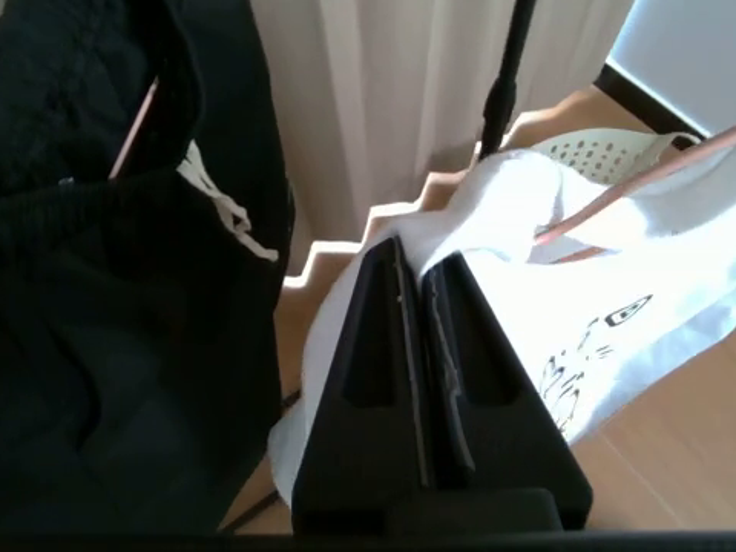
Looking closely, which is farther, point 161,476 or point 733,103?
point 733,103

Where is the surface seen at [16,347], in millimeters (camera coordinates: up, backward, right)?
(-38, -263, -185)

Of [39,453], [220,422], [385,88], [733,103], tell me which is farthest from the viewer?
[733,103]

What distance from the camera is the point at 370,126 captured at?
1.13m

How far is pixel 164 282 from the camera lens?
382 mm

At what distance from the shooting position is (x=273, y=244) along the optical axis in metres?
0.55

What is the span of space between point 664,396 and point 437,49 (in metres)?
0.98

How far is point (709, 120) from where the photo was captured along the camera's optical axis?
153.2cm

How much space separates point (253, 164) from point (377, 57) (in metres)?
0.61

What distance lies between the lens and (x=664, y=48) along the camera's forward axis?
1.51 metres

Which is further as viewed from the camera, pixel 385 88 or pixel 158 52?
pixel 385 88

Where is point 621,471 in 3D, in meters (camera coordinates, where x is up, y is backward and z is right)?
(-0.452, -1.141, 0.587)

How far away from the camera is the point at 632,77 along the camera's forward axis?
1.65 m

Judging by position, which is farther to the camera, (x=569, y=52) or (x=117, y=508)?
(x=569, y=52)

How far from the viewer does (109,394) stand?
308mm

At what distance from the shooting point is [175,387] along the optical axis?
378 mm

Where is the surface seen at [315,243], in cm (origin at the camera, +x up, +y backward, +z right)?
(9.4, -141.2, -14.8)

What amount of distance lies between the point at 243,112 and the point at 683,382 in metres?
1.26

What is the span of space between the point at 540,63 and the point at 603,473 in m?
1.03

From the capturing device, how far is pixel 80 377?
11.59 inches

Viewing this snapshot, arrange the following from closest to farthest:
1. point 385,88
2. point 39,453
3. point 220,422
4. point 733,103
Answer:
1. point 39,453
2. point 220,422
3. point 385,88
4. point 733,103

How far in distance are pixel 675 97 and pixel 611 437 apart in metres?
1.11

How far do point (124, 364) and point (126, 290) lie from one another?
0.158 ft
